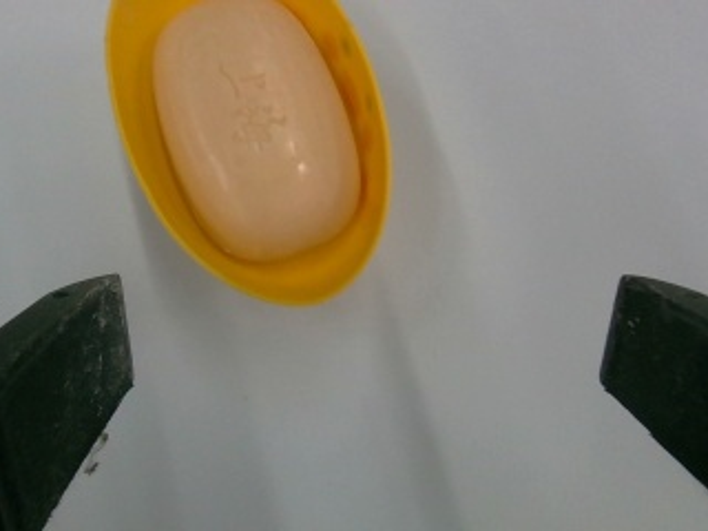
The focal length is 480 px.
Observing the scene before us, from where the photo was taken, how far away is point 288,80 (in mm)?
139

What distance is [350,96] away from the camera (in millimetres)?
150

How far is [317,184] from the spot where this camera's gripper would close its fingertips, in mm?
42

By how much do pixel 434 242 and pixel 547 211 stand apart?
0.160ft

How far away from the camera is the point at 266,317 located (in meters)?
0.18

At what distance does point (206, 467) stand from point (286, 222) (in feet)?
0.32

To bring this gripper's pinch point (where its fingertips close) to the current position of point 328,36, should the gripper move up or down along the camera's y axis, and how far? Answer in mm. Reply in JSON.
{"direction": "up", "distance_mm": 78}

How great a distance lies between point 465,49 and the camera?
0.21m

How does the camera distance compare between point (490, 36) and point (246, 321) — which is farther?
point (490, 36)

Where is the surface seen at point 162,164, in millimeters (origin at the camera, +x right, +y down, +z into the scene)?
(-56, -29, 138)

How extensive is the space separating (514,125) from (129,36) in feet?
0.49

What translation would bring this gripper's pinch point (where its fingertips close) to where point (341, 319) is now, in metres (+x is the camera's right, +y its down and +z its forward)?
(-0.007, 0.014, 0.071)

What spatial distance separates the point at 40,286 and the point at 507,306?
17.9 centimetres

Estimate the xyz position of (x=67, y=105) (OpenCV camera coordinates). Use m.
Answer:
(-0.118, -0.066, 0.190)

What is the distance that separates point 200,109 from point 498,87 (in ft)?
0.44

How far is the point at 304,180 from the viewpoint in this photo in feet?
0.45

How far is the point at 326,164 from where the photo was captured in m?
0.14

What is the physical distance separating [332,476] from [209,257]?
93 mm

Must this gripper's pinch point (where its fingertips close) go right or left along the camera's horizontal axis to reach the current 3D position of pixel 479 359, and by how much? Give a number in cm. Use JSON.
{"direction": "right", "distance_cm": 4.5}

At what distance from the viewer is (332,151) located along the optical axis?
14.0cm

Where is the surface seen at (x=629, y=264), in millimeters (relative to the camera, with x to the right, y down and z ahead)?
(110, 0, 198)

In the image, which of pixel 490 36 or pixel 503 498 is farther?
pixel 490 36

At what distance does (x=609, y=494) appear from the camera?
0.18 m

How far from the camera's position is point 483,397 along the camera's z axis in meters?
0.18
